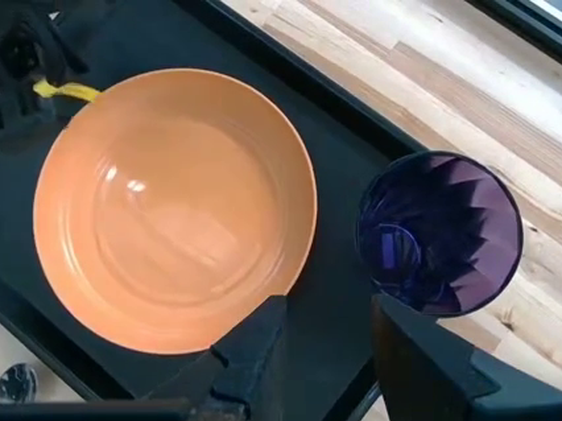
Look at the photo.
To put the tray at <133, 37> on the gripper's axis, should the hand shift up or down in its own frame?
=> Up.
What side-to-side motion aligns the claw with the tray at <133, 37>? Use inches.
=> Left 6.7 in.
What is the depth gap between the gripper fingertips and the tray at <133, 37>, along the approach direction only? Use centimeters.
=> 37.5 cm.
